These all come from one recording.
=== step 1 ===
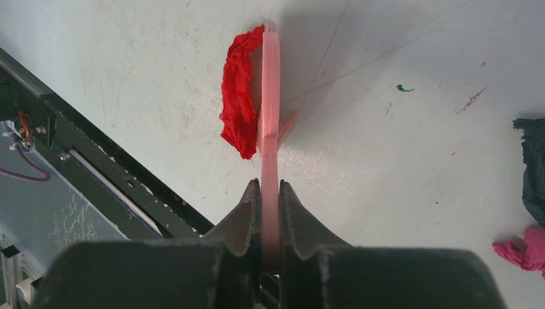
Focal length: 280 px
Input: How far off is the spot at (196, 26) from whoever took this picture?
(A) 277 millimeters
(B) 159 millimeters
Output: A
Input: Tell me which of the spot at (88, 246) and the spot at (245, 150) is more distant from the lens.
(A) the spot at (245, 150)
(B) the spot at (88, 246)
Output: A
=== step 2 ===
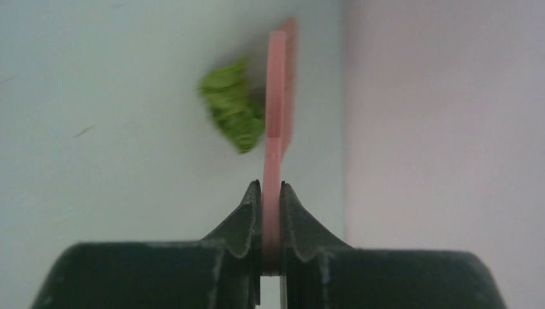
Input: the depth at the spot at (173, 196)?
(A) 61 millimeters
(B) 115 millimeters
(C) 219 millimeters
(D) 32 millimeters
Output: C
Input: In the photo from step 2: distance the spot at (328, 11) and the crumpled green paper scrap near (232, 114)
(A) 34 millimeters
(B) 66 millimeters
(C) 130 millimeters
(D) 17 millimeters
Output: C
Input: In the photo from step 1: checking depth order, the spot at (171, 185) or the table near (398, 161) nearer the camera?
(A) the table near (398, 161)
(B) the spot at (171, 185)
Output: A
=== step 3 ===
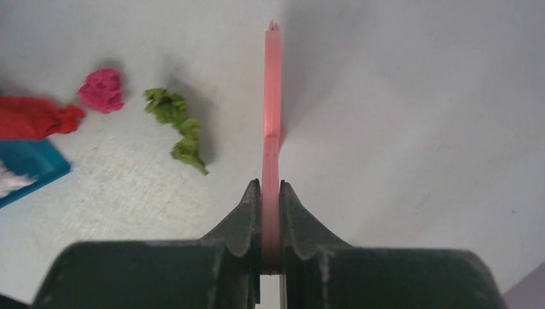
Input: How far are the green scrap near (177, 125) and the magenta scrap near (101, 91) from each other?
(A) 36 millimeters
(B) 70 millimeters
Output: B
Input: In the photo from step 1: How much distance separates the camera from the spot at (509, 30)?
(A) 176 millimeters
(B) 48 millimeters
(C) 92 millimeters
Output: A
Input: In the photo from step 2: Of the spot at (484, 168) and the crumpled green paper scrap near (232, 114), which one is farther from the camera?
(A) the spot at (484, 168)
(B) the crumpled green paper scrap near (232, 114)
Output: A
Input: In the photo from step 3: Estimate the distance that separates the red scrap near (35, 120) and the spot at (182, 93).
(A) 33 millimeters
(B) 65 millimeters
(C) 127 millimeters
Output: C
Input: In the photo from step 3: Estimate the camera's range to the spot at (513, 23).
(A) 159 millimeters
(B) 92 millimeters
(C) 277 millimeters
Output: C
